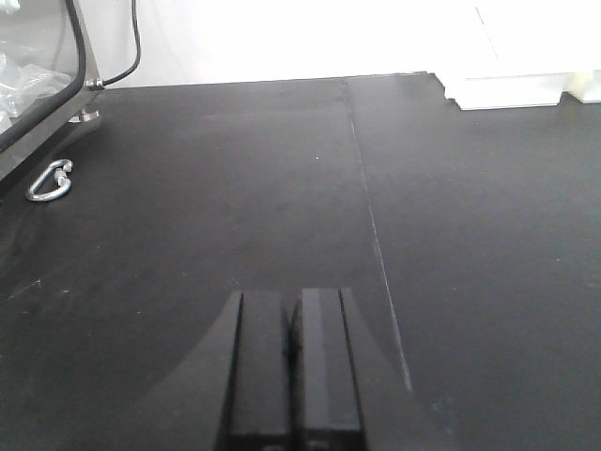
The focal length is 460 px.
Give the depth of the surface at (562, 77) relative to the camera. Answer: It's 607 mm away.
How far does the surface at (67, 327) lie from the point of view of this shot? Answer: The surface at (67, 327) sits about 339 mm away.
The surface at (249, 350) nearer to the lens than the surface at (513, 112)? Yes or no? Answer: Yes
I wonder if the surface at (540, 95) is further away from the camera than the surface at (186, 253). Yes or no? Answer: Yes
